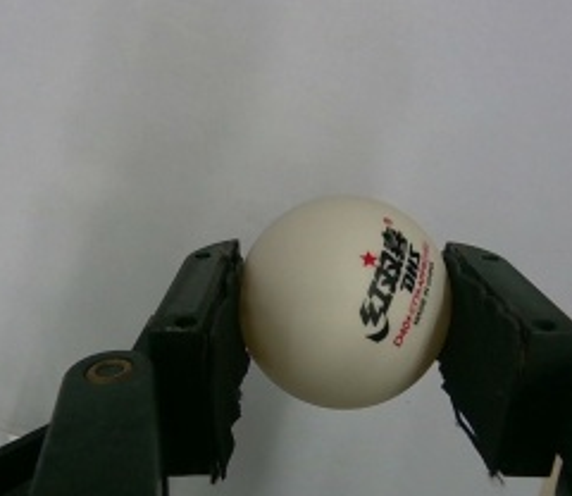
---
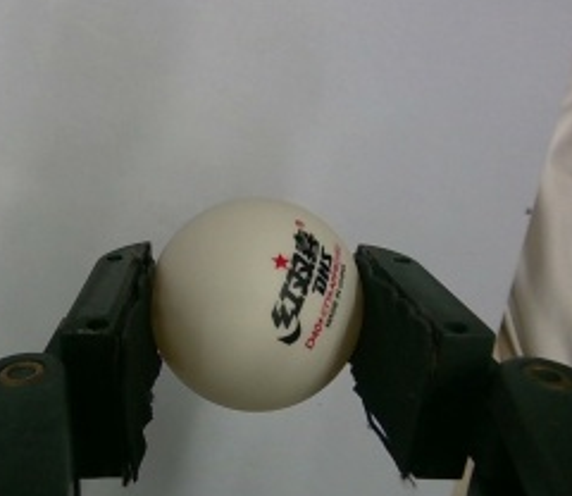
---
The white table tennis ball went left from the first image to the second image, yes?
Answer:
yes
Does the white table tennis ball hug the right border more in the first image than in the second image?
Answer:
yes
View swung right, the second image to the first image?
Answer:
no
